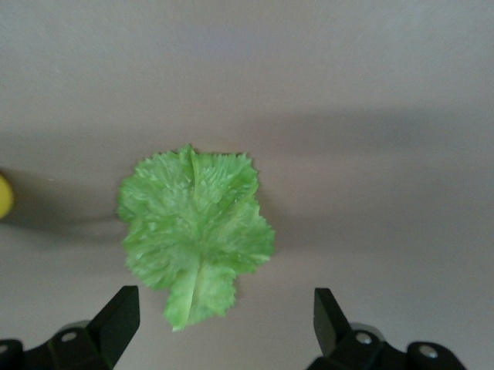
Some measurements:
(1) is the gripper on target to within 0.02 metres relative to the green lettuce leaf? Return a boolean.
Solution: false
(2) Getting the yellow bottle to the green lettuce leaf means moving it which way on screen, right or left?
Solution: right
